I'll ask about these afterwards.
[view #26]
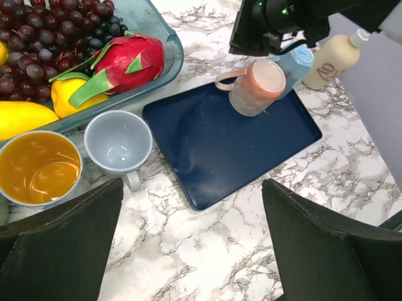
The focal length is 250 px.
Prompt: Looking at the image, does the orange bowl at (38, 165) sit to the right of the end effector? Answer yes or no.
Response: No.

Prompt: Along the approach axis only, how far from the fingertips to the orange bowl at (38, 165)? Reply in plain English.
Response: About 123mm along the axis.

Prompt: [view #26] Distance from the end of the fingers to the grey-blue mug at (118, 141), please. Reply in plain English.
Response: Roughly 263mm.

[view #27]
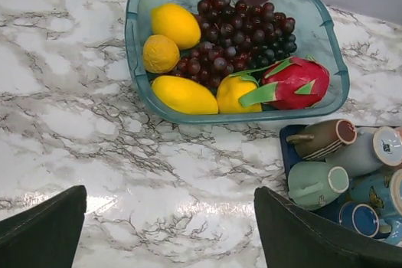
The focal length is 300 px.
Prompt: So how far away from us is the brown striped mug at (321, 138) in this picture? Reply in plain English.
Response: I'd estimate 481mm.

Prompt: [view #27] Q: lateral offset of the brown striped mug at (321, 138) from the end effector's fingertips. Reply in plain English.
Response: Should be 232mm to the right.

